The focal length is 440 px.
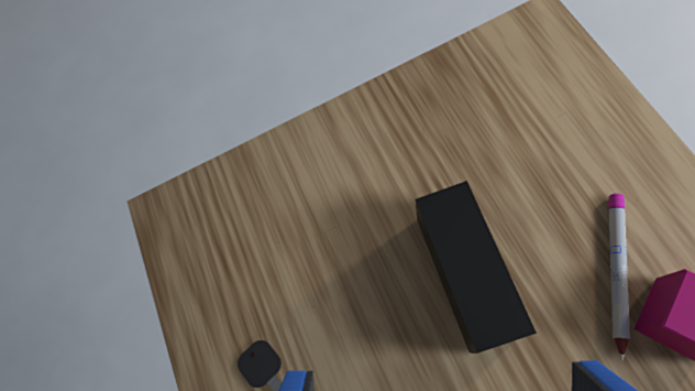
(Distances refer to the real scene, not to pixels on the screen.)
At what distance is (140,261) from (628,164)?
374 millimetres

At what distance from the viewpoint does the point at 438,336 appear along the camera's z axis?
0.977ft

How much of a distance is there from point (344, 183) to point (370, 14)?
0.161m

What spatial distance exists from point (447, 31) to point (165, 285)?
0.309m

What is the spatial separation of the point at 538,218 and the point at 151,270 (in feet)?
0.966

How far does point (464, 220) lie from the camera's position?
27.1cm

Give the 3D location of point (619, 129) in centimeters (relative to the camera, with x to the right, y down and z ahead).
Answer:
(19.8, -4.8, 32.3)

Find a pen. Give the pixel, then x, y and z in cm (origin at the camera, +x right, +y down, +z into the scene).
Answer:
[618, 272], at (17.3, 4.9, 28.4)

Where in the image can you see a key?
(261, 366)

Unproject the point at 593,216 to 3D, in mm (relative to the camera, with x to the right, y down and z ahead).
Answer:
(170, 14, 306)

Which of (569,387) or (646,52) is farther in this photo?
(646,52)

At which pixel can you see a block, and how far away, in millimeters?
[472,269], 261 millimeters

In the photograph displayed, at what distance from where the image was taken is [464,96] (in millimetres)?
353

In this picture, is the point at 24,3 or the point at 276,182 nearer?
the point at 276,182

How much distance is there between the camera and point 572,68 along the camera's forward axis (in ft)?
1.131

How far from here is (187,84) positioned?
40.4 cm

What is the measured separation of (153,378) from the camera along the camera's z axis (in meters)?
0.321

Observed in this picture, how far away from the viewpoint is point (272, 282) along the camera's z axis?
0.329 metres

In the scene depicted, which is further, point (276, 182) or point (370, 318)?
point (276, 182)

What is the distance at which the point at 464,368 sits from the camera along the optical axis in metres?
0.289
